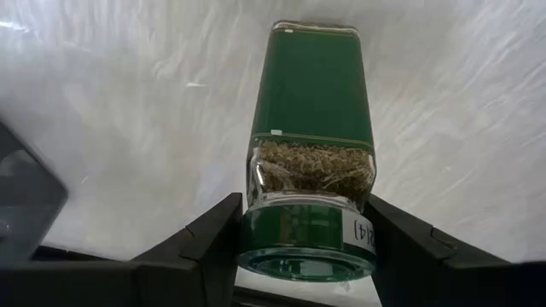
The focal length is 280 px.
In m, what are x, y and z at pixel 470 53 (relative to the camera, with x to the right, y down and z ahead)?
(0.101, -0.054, 0.142)

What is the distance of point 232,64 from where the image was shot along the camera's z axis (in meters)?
0.156

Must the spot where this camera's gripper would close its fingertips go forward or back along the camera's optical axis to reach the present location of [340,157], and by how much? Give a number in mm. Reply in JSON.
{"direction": "back", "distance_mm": 26}

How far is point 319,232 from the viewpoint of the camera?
7.0 centimetres

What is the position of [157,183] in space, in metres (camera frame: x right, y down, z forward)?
(-0.098, 0.023, 0.229)

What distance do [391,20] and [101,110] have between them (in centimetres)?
18.3

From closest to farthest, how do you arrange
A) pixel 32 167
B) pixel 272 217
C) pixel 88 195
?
1. pixel 272 217
2. pixel 32 167
3. pixel 88 195

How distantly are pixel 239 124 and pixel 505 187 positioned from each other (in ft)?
0.664

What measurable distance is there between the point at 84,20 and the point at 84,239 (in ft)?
0.820

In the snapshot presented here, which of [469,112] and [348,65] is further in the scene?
[469,112]

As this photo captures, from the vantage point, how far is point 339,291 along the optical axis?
35.0 centimetres

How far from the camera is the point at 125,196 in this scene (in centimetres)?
24.4

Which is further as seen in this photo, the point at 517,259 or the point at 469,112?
the point at 517,259

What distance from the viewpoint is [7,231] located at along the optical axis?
0.635ft

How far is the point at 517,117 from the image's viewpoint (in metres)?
0.165

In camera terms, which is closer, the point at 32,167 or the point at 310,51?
the point at 310,51

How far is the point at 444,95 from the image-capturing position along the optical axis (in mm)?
159

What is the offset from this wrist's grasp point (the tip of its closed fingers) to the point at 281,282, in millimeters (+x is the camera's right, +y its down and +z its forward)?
(-3, 141, 239)

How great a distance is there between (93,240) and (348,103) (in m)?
0.323

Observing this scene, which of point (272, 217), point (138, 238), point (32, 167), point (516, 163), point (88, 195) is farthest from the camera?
point (138, 238)

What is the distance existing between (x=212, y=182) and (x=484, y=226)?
237 millimetres

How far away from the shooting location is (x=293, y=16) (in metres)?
0.137

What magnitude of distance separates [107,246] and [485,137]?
0.365m

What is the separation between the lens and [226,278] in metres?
0.083

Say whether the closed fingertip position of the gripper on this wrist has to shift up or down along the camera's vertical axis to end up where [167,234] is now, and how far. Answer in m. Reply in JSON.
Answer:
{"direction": "down", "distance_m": 0.062}

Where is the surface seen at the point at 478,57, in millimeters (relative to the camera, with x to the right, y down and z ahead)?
(106, -52, 144)

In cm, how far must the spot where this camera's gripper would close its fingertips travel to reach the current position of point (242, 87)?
8.7
